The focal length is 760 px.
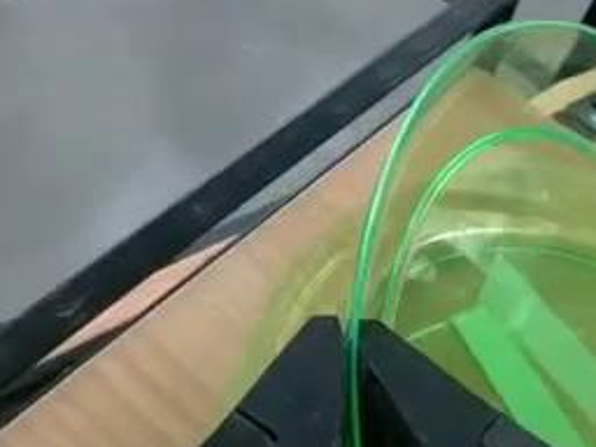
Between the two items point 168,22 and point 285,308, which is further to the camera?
point 168,22

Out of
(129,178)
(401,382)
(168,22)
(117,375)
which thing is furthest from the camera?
(168,22)

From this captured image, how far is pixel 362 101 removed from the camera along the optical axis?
0.196m

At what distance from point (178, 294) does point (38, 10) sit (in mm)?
1650

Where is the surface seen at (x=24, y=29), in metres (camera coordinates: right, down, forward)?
(-0.600, -0.427, 1.638)

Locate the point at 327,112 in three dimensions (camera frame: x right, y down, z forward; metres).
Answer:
(0.007, -0.028, 0.194)

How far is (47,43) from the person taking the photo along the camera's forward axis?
1.621 meters

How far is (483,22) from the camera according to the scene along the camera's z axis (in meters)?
0.213

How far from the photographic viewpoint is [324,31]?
5.549 feet

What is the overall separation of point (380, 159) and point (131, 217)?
3.995ft

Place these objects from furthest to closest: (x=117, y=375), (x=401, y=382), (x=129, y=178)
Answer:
(x=129, y=178), (x=117, y=375), (x=401, y=382)

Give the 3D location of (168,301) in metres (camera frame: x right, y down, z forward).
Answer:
(-0.034, 0.020, 0.196)

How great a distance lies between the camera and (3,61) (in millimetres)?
1584

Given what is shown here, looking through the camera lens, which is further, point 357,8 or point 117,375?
point 357,8

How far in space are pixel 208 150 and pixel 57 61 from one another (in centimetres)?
40.3

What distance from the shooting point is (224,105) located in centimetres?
155.9

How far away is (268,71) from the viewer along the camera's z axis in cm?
161.5

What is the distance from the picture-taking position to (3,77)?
1561mm

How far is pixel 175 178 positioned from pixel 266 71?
334mm

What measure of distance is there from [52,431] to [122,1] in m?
1.658

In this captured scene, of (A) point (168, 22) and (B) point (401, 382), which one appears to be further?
(A) point (168, 22)

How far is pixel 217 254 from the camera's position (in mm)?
207
